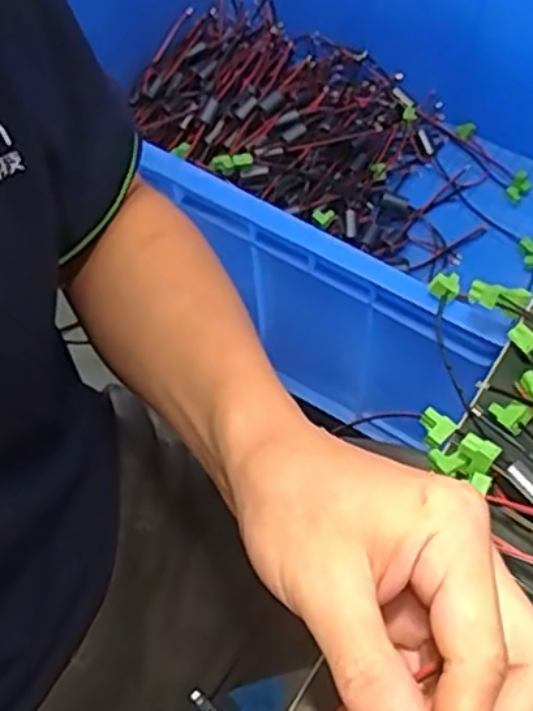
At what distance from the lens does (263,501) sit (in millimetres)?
277

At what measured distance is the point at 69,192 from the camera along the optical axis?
0.378 m

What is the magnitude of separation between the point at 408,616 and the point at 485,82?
0.672 metres

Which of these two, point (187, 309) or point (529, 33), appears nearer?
point (187, 309)

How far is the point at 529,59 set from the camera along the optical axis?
30.24 inches

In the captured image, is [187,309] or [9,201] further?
[187,309]

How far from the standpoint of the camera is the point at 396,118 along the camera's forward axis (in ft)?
2.795

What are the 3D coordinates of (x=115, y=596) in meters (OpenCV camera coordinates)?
(-0.095, 0.153, 0.498)

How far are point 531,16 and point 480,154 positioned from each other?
0.145m

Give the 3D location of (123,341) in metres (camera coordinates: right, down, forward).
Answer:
(-0.072, -0.006, 0.406)

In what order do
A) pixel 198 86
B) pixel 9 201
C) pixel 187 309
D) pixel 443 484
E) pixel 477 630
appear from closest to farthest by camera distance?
pixel 477 630 < pixel 443 484 < pixel 9 201 < pixel 187 309 < pixel 198 86

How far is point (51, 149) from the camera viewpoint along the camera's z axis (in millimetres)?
355

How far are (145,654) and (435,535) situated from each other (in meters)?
0.320

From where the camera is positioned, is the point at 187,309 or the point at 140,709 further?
the point at 140,709

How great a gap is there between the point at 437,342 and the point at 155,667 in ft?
0.922

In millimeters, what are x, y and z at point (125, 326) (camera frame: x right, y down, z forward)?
(-70, -13, 405)

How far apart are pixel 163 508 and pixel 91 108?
27.2 cm

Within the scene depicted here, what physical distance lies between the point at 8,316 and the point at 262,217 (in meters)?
0.222

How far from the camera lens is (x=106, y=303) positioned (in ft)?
1.372

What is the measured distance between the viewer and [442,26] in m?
0.802

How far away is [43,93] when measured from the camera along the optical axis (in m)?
0.344

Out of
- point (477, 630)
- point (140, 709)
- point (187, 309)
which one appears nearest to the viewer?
point (477, 630)

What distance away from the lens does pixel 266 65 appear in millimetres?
864
